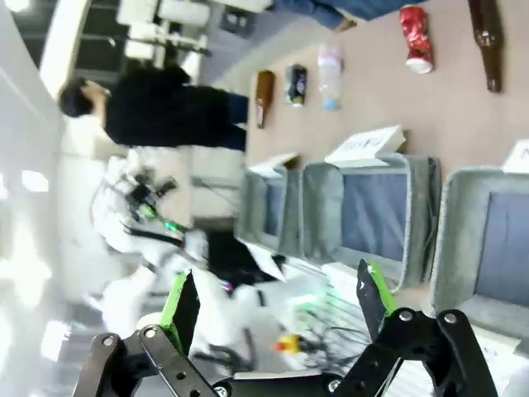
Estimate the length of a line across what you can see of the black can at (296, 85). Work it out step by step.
Real size ≈ 5.7 cm
Opposite edges: (285, 85), (306, 85)
Apparent size = 306 - 285 = 21 px
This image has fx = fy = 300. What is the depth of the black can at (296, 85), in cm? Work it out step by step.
Distance from the camera = focal length · real size / apparent size = 300 · 5.7 / 21 = 81.4 cm
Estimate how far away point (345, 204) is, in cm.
66.1
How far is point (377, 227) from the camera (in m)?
0.58
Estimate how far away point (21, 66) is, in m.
2.18
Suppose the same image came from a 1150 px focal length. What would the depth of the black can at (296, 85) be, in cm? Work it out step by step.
Distance from the camera = focal length · real size / apparent size = 1150 · 5.7 / 21 = 312.1 cm
